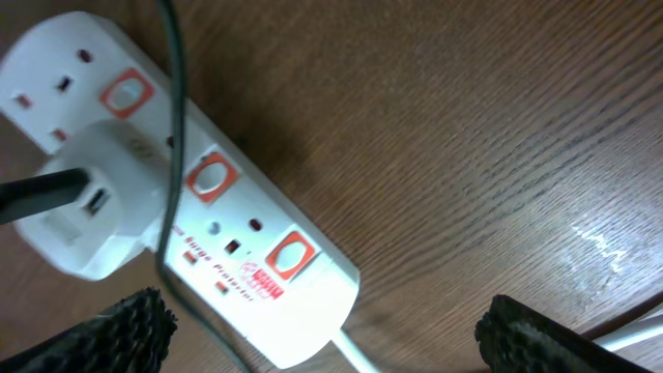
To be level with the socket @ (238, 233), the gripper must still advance 69 millimeters.
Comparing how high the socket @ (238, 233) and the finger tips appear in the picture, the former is higher.
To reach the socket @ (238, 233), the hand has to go left.
